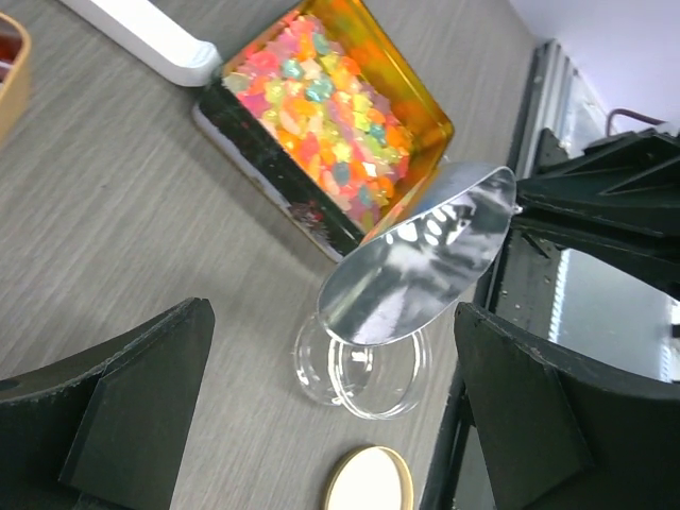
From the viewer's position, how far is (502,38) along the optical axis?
1.964ft

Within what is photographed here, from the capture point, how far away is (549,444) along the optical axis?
0.269ft

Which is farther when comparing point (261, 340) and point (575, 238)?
point (261, 340)

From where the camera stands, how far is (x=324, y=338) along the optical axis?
0.33 metres

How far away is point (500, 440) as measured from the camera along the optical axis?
0.11 m

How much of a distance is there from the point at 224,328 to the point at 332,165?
15.7 cm

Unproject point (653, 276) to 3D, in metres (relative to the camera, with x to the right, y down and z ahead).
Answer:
(0.144, 0.009, 0.189)

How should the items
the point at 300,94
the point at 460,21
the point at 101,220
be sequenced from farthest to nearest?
the point at 460,21 → the point at 300,94 → the point at 101,220

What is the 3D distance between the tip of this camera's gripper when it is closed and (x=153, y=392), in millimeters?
66

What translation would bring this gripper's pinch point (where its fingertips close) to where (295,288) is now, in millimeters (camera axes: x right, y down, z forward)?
(-32, 6, 175)

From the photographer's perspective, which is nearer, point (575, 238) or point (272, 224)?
point (575, 238)

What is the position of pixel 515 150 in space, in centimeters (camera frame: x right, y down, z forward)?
(24.0, -14.7, 57.1)

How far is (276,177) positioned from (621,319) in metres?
0.64

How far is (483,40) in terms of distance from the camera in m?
0.57

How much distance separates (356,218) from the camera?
35.2 centimetres

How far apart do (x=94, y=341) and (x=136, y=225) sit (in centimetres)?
7.4

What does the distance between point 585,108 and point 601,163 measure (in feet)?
2.09

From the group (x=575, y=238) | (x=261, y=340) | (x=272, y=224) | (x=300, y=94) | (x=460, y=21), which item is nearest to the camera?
(x=575, y=238)

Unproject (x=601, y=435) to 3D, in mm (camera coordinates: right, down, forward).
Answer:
(42, 28, 66)

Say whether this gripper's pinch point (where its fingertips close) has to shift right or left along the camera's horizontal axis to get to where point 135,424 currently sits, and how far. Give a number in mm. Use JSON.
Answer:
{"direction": "left", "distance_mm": 42}

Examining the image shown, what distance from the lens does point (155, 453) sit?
0.335 ft

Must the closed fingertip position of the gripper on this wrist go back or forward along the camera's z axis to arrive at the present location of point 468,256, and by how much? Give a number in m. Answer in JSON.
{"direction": "forward", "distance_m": 0.050}

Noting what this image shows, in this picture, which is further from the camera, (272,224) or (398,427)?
(398,427)

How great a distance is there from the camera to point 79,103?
25.5cm

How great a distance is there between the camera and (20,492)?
63 mm

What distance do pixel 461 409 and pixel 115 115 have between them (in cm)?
40.2

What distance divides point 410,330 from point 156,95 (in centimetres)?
23.9
